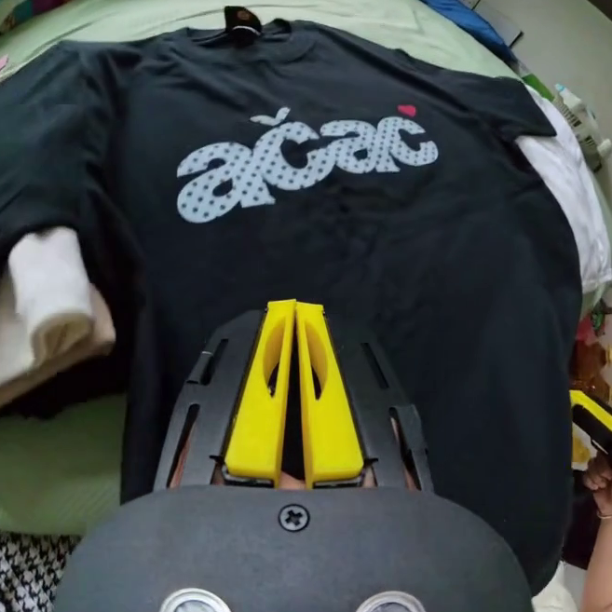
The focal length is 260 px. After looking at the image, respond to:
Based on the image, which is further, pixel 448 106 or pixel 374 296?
pixel 448 106

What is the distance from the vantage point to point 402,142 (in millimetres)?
269

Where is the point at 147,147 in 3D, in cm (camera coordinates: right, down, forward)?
(-14.9, -15.3, 19.6)

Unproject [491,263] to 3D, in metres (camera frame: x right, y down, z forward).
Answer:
(0.208, -0.050, 0.251)

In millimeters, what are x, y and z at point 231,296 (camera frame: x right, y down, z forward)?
(-56, -7, 192)

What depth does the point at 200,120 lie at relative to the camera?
21.7 centimetres

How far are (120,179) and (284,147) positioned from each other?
15.7 cm

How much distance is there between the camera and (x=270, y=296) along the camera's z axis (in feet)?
0.647

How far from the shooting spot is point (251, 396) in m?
0.078

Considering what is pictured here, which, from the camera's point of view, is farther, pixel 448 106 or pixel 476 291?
pixel 448 106

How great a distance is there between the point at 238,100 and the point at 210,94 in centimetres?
3.4

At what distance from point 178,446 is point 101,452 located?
0.593 feet

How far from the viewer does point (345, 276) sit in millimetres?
214

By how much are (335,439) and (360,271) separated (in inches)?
6.64

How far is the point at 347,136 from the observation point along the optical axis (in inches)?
9.94

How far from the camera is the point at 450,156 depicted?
279mm

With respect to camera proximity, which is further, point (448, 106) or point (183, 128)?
point (448, 106)

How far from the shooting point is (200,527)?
0.040m

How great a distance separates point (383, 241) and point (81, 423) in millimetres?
308

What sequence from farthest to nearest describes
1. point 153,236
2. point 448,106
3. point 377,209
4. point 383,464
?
point 448,106 → point 377,209 → point 153,236 → point 383,464

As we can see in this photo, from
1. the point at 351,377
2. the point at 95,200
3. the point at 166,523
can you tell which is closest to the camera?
the point at 166,523

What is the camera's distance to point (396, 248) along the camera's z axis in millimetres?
232

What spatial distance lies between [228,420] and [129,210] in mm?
205
